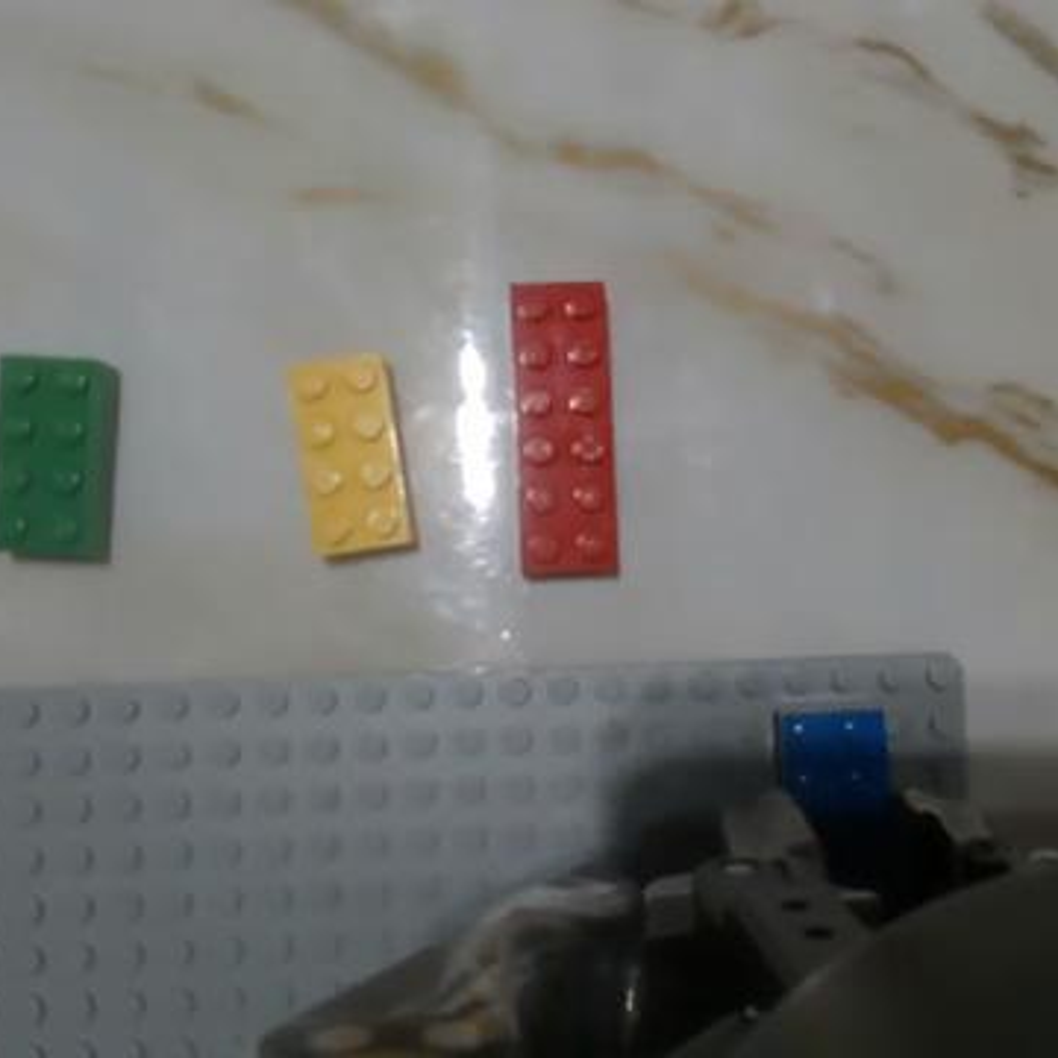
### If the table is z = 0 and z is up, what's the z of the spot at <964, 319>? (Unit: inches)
0.0

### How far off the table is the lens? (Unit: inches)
8.9

